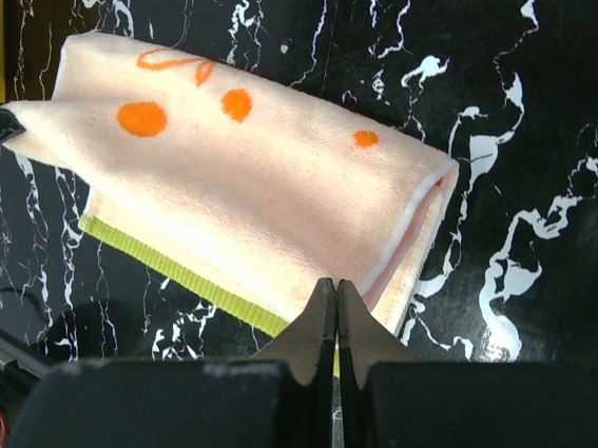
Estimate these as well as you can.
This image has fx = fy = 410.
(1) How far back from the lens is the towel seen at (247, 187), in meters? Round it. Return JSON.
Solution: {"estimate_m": 0.19}
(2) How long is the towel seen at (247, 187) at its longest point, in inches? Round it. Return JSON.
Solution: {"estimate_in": 10}
